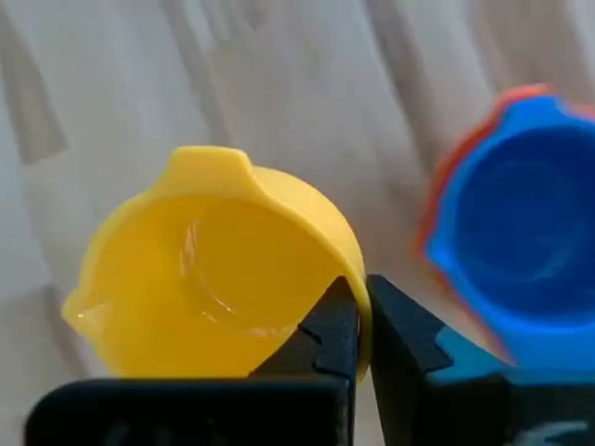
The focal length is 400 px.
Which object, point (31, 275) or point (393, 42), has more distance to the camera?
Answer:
point (31, 275)
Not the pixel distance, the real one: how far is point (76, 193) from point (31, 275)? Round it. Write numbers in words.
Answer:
two inches
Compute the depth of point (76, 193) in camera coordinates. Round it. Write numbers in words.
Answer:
nine inches
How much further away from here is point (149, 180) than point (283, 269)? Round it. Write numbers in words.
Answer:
four inches
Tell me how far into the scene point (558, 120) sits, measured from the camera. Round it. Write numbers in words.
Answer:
five inches
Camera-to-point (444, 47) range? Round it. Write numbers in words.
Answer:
eight inches
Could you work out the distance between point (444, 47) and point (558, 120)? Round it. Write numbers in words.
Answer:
three inches
